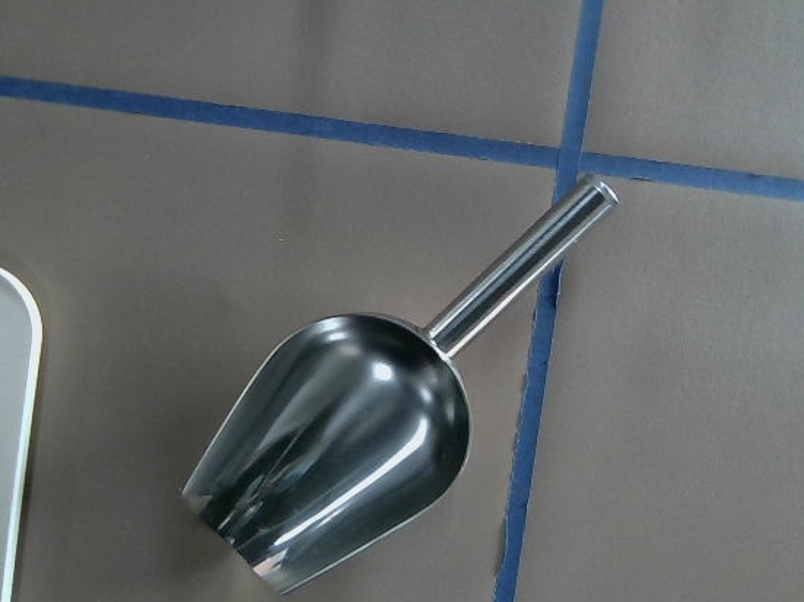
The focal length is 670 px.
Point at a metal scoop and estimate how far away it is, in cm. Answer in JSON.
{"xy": [343, 439], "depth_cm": 30.4}
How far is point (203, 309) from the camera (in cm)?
33.3
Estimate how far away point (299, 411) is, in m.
0.30
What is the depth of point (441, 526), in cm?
33.6
